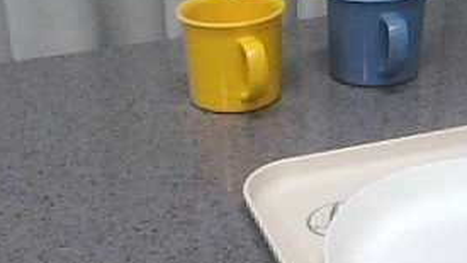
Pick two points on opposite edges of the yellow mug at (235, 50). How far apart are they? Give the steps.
Physical span ≈ 6.8 cm
Edges: (185, 50), (281, 50)
Span in the image = 281 − 185 = 96 px
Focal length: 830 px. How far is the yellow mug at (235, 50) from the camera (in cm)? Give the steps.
Depth = focal length × physical span ÷ span in the image = 830 × 6.8 ÷ 96 = 58.8 cm
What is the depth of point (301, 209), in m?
0.472
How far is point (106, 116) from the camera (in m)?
0.611
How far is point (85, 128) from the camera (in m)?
0.596
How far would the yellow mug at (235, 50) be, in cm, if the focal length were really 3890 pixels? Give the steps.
Depth = focal length × physical span ÷ span in the image = 3890 × 6.8 ÷ 96 = 275.5 cm
